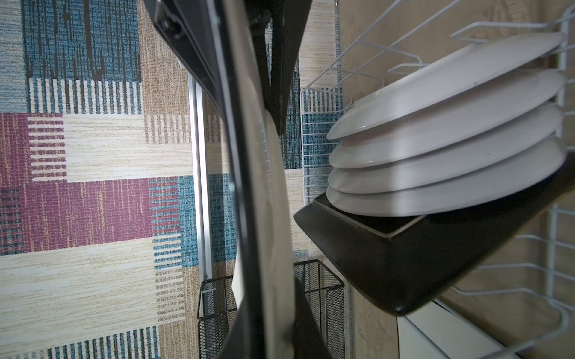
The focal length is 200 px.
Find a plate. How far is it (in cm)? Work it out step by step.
Location: (484, 107)
Opposite edges: (440, 103), (456, 142)
Span in pixels = √((456 − 440)² + (142 − 103)²) = 42 px
True span ≈ 2.8 cm
Distance = focal length × true span ÷ span in pixels = 200 × 2.8 ÷ 42 = 13.3 cm
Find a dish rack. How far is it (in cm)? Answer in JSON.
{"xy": [322, 107], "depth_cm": 56.9}
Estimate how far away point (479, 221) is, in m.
0.13
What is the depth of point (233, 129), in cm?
6.2
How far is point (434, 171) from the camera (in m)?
0.14
